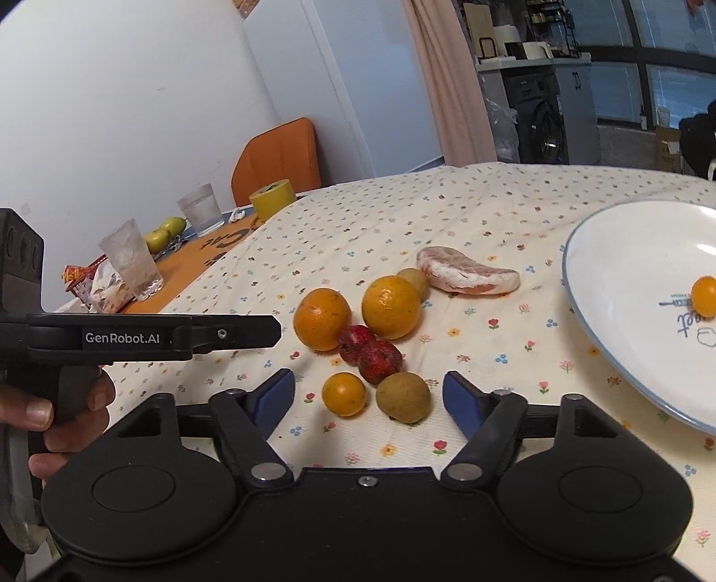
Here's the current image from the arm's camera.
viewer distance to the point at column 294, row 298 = 29.9cm
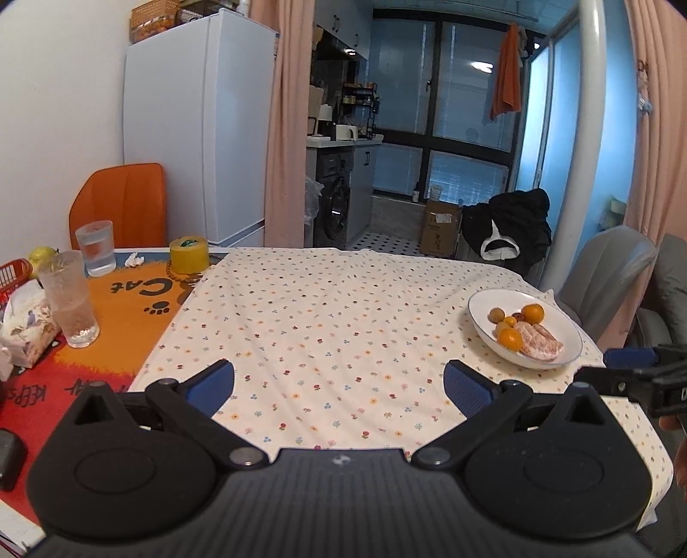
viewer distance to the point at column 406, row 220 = 290.1cm
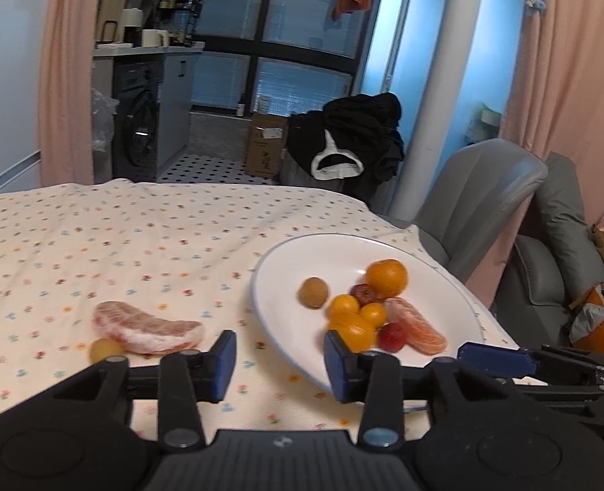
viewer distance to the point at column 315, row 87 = 253.6cm
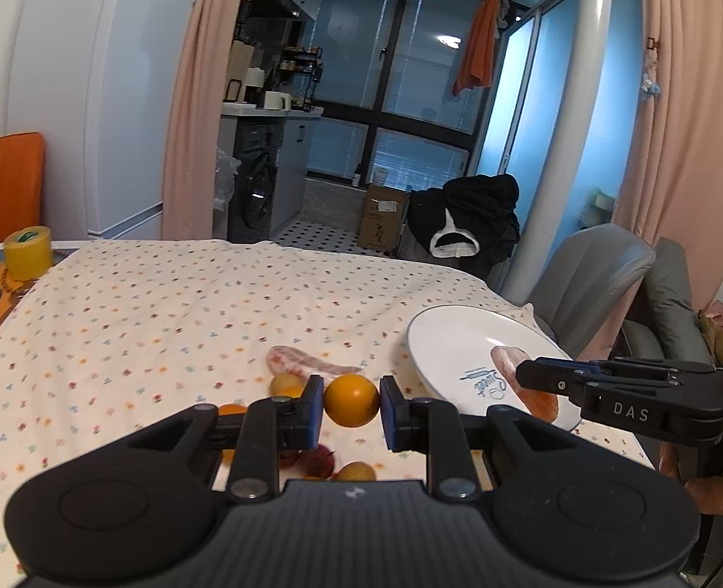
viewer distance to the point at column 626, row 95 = 88.2cm
